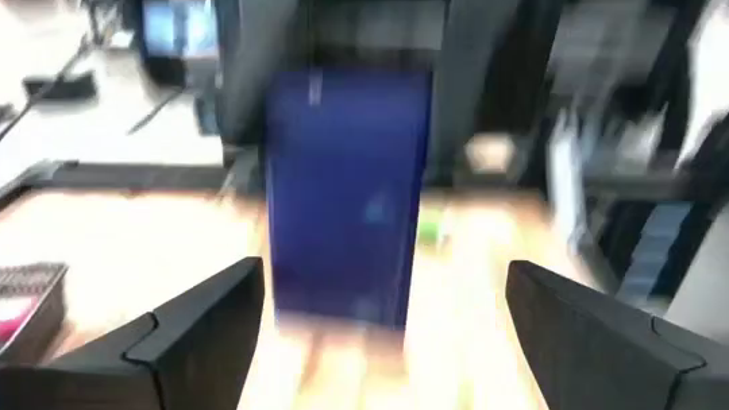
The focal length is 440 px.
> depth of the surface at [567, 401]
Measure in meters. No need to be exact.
Estimated at 0.08 meters.
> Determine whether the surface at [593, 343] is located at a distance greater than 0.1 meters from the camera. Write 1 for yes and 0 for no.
0
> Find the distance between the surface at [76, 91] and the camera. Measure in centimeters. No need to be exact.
About 364 centimeters from the camera.
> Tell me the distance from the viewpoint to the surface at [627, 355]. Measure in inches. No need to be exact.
It's about 3 inches away.
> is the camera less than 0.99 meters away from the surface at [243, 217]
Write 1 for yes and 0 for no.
1
